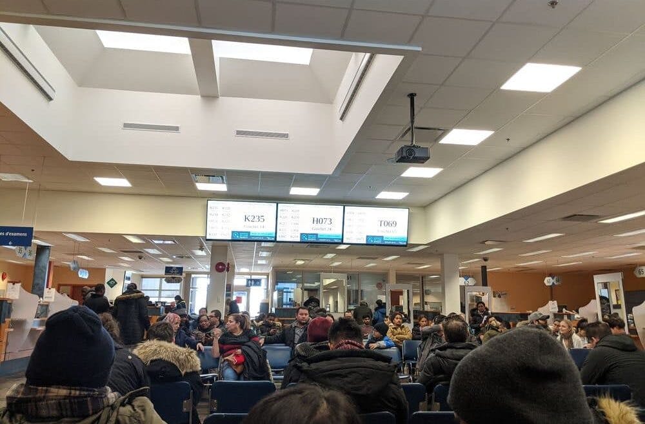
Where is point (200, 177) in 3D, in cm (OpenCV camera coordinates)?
(-226, -63, 848)

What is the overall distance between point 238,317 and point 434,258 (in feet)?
36.9

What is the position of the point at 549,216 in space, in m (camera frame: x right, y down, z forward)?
(3.98, 0.08, 8.02)

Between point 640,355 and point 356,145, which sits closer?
point 640,355

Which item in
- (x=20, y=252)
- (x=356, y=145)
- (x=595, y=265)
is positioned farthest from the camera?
(x=595, y=265)

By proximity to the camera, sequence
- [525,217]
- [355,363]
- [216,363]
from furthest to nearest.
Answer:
[525,217] > [216,363] > [355,363]

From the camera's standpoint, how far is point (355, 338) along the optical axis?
9.95 feet

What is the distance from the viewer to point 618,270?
20.6 metres

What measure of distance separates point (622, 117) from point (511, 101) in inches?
46.9

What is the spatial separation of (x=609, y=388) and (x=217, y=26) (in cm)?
403

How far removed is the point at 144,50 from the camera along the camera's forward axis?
7934mm

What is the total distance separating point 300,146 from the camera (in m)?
8.20

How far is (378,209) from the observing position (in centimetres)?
977

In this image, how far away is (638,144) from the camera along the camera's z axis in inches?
193

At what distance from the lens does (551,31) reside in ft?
13.2

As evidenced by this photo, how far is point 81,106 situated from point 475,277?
20.2 m

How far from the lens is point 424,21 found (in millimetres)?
3842

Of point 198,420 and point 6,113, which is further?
point 6,113

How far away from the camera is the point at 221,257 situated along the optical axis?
39.7 feet

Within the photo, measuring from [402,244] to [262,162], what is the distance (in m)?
3.51

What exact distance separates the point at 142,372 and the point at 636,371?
11.9ft

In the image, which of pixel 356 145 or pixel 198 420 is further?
pixel 356 145

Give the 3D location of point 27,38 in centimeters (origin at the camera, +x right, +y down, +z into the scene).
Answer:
(-377, -222, 585)
